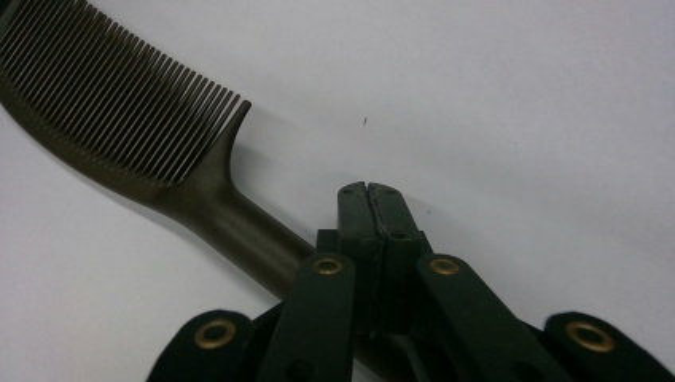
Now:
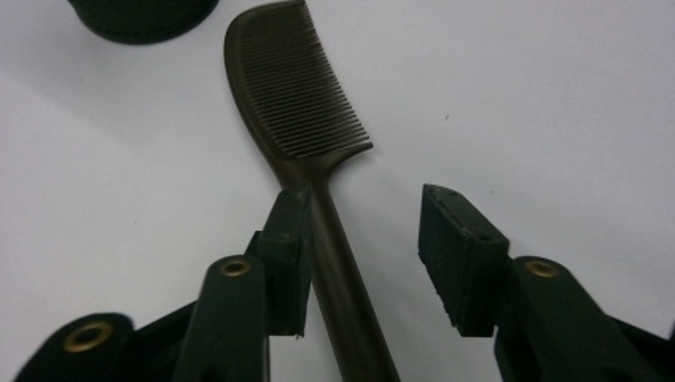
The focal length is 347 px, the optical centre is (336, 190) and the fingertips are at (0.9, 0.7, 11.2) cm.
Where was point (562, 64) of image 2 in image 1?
[496, 43]
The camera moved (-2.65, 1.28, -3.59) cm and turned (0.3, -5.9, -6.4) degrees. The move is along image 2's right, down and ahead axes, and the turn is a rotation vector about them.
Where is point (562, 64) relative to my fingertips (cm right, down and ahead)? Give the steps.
Match in image 1: (496, 43)
Lens distortion: small
Without the rotation = (496, 43) rotated by (-0.3, 5.9, 6.4) degrees = (558, 59)
Disparity in y = 59 - 64 = -5 px, too small to triangulate
Depth by eye ~ 18.0 cm
Right of the camera = (x - centre x) * depth / focal length = (562 - 336) * 18.0 / 347 = 11.7 cm
Down from the camera = (y - centre y) * depth / focal length = (64 - 190) * 18.0 / 347 = -6.5 cm
Offset = (right, down, depth) - fingertips = (11.7, -6.5, 18.0) - (0.9, 0.7, 11.2) = (10.8, -7.2, 6.8) cm
Would the fingertips close on that exact spot? no
